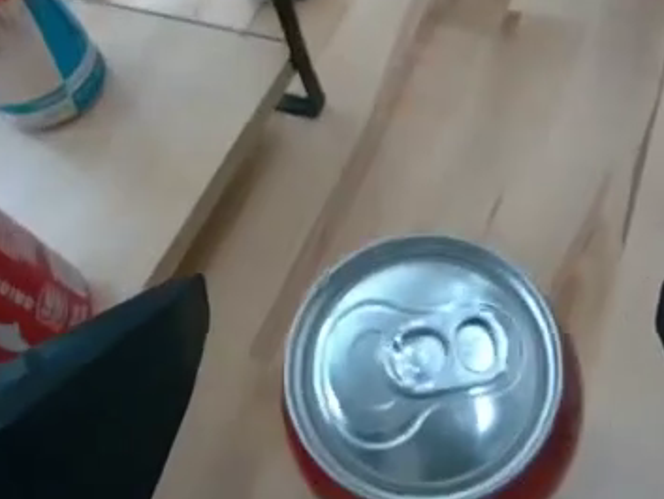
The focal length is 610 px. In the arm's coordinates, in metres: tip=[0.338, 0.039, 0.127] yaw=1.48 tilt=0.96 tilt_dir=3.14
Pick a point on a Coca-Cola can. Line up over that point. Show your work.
Coca-Cola can: at (435, 388)
Going straight down, the gripper lands at: (439, 330)
Offset right in the picture ≈ -0.002 m
Offset up in the picture ≈ -0.011 m
Picture right, in the arm's axes = (cos(yaw), sin(yaw)) = (cos(1.48), sin(1.48)) = (0.091, 0.996)
Picture up, in the arm's axes = (-sin(yaw), cos(yaw)) = (-0.996, 0.091)
Move = offset right * picture right + offset up * picture up = -0.002 * (0.091, 0.996) + (-0.011) * (-0.996, 0.091) = (0.011, -0.003) m
New position = tip + move = (0.338, 0.039) + (0.011, -0.003) = (0.349, 0.036) m
Distance to move = sqrt(0.011^2 + (-0.003)^2) = 0.011 m
Lined up before moving (within 0.02 m)? 0.011 < 0.02, so yes
